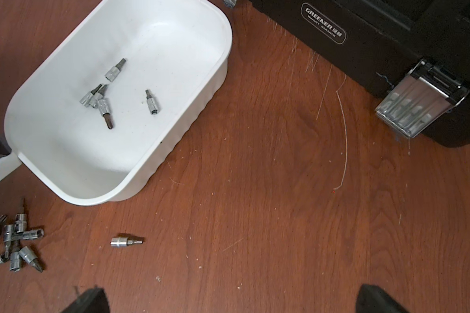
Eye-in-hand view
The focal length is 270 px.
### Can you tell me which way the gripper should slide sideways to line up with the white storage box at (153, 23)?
left

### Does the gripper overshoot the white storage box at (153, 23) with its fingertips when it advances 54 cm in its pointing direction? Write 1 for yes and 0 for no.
1

